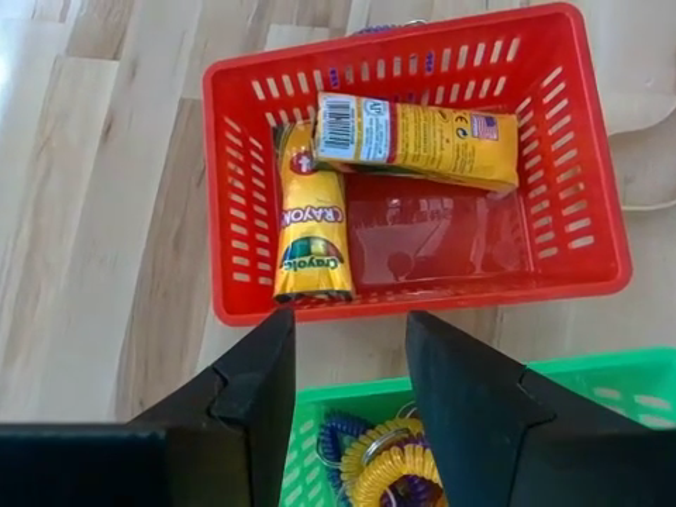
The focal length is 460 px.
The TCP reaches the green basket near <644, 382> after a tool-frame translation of 11.3 centimetres to the right, 4.4 centimetres down and 4.3 centimetres forward.
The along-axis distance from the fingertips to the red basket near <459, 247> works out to 11.2 centimetres.
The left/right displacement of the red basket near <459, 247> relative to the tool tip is 6.3 centimetres to the right.
